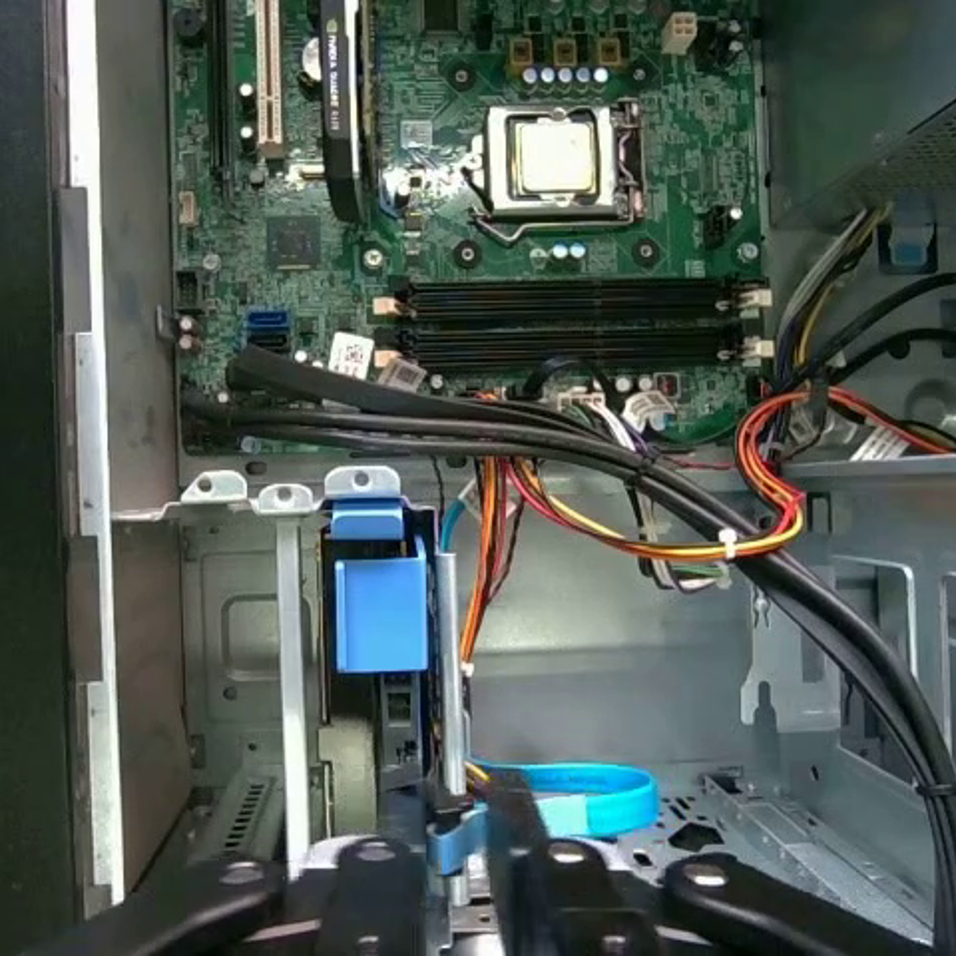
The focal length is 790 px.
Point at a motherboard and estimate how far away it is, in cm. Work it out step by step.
Position in the image: (443, 198)
Opposite edges: (174, 221), (759, 221)
Size in pixels = 759 - 174 = 585 px
Actual size ~ 24.4 cm
Depth = focal length * actual size / size in pixels = 790 * 24.4 / 585 = 33.0 cm
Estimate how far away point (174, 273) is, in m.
0.319
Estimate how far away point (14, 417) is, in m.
0.163
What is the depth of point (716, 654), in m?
0.344
